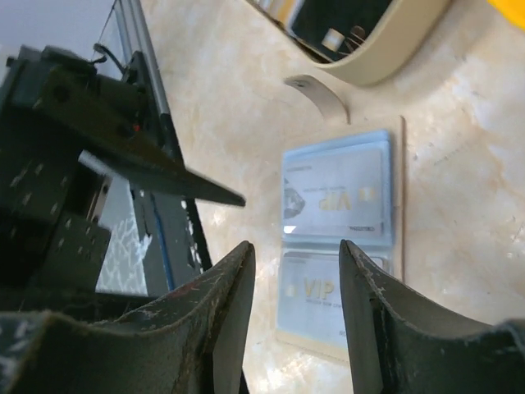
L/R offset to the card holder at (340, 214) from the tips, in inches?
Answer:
right by 1.0
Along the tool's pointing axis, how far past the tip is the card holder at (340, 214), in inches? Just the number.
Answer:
2.5
